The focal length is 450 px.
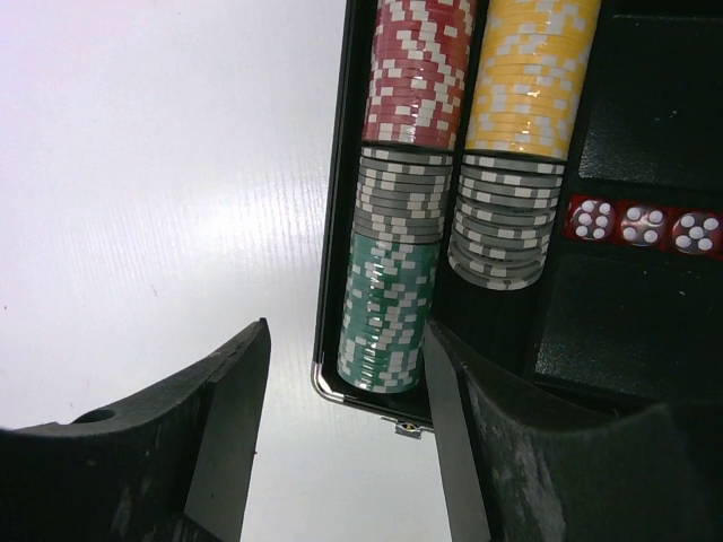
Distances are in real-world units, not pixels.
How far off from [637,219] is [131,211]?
0.270 metres

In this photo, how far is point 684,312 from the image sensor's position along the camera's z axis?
0.620 feet

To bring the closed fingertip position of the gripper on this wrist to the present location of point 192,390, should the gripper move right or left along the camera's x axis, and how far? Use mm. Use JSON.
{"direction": "left", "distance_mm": 29}

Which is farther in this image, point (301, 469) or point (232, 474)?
point (301, 469)

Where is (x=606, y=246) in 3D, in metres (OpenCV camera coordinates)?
(0.099, -0.011, 0.180)

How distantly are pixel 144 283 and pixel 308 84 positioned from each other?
161 mm

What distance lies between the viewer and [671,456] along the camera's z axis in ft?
0.118

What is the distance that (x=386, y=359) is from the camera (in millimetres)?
191

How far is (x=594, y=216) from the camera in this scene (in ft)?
0.577

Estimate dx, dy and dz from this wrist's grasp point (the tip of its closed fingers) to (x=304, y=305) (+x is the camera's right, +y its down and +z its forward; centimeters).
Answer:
(-2.8, -0.2, 10.0)

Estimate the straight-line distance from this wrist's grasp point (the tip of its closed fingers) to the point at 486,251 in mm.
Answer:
64

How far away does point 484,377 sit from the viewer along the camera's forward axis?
95 mm

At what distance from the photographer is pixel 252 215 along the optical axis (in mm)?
248

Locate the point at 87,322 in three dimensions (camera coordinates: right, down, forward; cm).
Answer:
(-18.9, 3.3, 29.9)

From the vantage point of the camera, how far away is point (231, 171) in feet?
0.811

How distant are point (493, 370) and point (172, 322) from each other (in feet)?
0.766

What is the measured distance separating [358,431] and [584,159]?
0.183m

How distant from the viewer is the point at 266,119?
23.6cm

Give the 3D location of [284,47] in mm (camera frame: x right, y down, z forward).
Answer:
(-41, -115, 226)

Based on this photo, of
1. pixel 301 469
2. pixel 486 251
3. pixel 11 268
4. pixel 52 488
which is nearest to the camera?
pixel 52 488

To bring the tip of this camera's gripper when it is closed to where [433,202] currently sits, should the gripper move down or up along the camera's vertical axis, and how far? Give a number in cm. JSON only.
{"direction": "up", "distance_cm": 4.8}

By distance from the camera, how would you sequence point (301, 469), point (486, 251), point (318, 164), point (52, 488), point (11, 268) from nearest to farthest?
point (52, 488) < point (486, 251) < point (318, 164) < point (301, 469) < point (11, 268)

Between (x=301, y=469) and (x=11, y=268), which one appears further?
(x=11, y=268)

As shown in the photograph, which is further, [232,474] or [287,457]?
[287,457]

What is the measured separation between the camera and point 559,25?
151 millimetres

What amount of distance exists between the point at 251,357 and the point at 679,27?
20.0cm

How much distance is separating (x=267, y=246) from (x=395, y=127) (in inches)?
4.37
